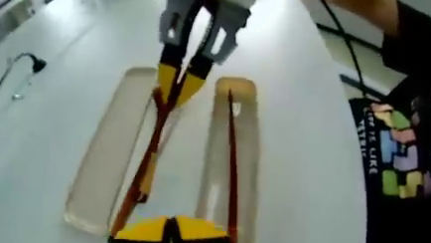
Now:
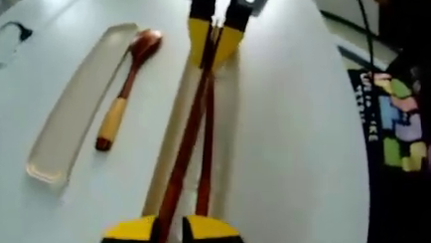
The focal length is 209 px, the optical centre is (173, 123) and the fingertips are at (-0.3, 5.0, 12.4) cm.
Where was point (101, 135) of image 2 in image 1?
[138, 188]
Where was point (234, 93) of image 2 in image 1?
[254, 129]
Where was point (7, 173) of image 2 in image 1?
[41, 218]
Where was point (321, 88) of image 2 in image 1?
[325, 123]
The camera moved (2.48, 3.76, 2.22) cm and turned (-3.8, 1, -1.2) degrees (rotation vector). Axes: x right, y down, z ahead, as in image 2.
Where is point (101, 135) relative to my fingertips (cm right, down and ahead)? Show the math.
Same point in image 1: (138, 188)
Lens distortion: small
Corrected for the turn = (138, 188) rotated by (3.8, -1, 1.2) degrees = (134, 172)
Disparity in y = 172 − 135 = 37 px
Pixels from centre = 172 − 123 = 49 px
Depth = (focal length × move down − pixels from centre × move ahead) / disparity = (209 × 3.76 − 49 × 2.22) / 37 = (785.84 − 108.78) / 37 = 677.06 / 37 = 18.3 cm
Right of the camera ≈ -6.6 cm
Down from the camera ≈ 1.1 cm
From the fingertips = (right, down, depth) − fingertips = (-6.6, 1.1, 18.3) − (-0.3, 5.0, 12.4) = (-6.3, -3.9, 5.9) cm
Would the fingertips close on that exact spot? no
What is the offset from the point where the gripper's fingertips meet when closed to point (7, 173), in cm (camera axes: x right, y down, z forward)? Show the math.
Same point in image 1: (41, 218)
Lens distortion: too large to triangulate
Depth ≈ 17.1 cm
Right of the camera ≈ -18.4 cm
Down from the camera ≈ 5.5 cm
From the fingertips = (right, down, depth) − fingertips = (-18.4, 5.5, 17.1) − (-0.3, 5.0, 12.4) = (-18.1, 0.5, 4.7) cm
Would the fingertips close on that exact spot? no
